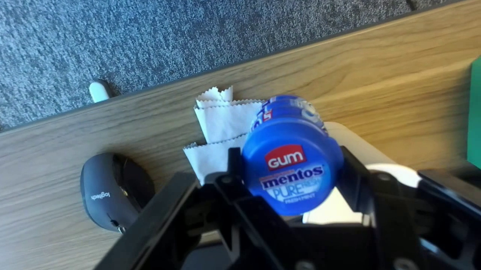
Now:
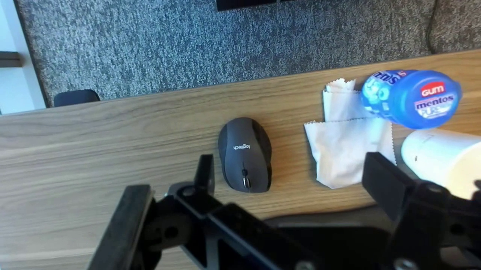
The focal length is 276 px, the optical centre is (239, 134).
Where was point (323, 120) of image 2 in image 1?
[205, 141]
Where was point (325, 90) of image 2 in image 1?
[196, 107]
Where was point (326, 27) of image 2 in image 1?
out of view
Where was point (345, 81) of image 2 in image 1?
[219, 90]
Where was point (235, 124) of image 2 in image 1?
[91, 166]
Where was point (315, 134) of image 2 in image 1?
[197, 160]
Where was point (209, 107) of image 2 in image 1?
[61, 144]
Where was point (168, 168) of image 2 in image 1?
[41, 217]
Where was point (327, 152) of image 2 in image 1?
hidden
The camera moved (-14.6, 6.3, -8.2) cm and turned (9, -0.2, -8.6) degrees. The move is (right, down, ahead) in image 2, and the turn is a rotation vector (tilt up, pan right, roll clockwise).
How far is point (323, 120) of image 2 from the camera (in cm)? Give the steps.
Match in image 1: (205, 141)
Lens distortion: small
Without the rotation = (205, 141) rotated by (-9, 0.2, 8.6) degrees = (202, 180)
Parallax in x = 202 - 323 = -121 px
Pixels from centre = 202 - 239 = -37 px
Depth = (focal length · move right - pixels from centre · move ahead) / parallax = (276 · (-14.6) - (-37) · (-8.2)) / (-121) = (-4029.6 - 303.4) / (-121) = -4333 / (-121) = 35.8 cm
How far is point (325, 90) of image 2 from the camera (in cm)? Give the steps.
Match in image 1: (196, 107)
Lens distortion: small
Without the rotation = (196, 107) rotated by (-9, 0.2, 8.6) degrees = (198, 144)
Parallax in x = 198 - 325 = -127 px
Pixels from centre = 198 - 239 = -41 px
Depth = (focal length · move right - pixels from centre · move ahead) / parallax = (276 · (-14.6) - (-41) · (-8.2)) / (-127) = (-4029.6 - 336.2) / (-127) = -4365.8 / (-127) = 34.4 cm
